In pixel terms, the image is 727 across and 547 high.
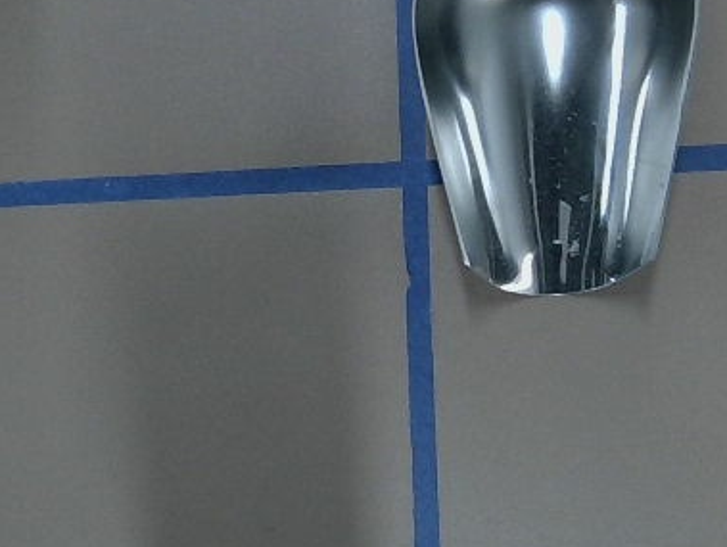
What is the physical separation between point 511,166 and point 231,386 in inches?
5.50

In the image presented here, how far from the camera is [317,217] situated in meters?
0.35

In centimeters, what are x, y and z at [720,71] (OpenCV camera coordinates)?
(13.5, -7.6, 33.2)

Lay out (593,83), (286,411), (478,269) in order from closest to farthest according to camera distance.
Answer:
(593,83) < (478,269) < (286,411)

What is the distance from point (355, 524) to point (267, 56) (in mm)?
188

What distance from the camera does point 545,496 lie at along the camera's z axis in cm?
33.8

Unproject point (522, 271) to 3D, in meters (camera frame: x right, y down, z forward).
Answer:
(0.059, -0.001, 0.324)

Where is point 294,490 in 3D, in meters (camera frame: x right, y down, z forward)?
(-0.027, 0.086, 0.350)

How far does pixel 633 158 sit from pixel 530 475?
126mm

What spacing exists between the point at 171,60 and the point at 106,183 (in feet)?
0.18

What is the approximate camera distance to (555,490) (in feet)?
1.11

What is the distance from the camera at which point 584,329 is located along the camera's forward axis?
1.105 feet

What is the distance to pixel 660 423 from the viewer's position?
33.3 cm

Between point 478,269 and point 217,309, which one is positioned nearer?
point 478,269

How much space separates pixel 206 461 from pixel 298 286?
7.9cm

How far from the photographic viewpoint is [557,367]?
1.110 feet

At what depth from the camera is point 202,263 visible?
0.36 meters

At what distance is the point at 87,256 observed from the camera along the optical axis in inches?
14.27

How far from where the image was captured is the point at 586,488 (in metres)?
0.34

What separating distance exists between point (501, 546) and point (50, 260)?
213 millimetres

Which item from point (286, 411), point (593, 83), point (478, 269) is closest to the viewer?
point (593, 83)

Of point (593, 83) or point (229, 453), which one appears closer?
point (593, 83)

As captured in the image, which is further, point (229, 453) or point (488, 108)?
point (229, 453)
